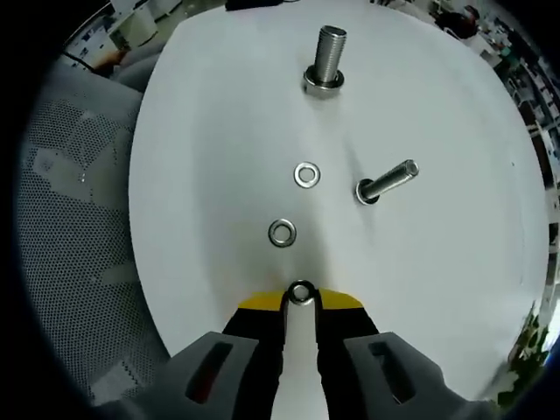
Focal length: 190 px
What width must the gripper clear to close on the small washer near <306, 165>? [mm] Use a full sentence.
From the image, the width of the small washer near <306, 165> is estimated at 18 mm.
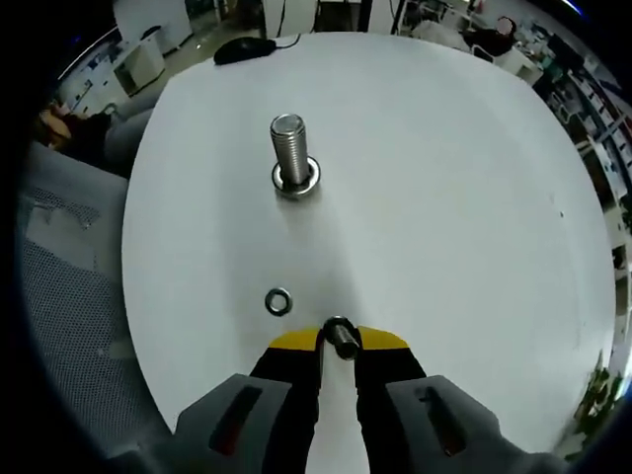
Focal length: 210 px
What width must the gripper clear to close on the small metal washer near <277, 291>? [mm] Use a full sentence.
From the image, the width of the small metal washer near <277, 291> is estimated at 19 mm.
